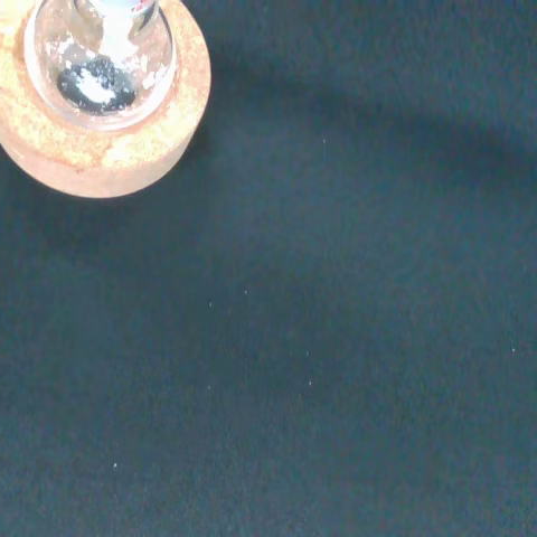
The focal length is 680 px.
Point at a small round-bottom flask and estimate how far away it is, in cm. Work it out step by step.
Position in the image: (101, 56)
Opposite edges: (27, 65), (175, 65)
Apparent span = 175 - 27 = 148 px
Physical span ~ 4.8 cm
Distance from the camera = focal length * physical span / apparent span = 680 * 4.8 / 148 = 22.1 cm
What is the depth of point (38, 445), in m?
0.23
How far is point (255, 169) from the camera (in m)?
0.27
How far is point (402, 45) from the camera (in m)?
0.30
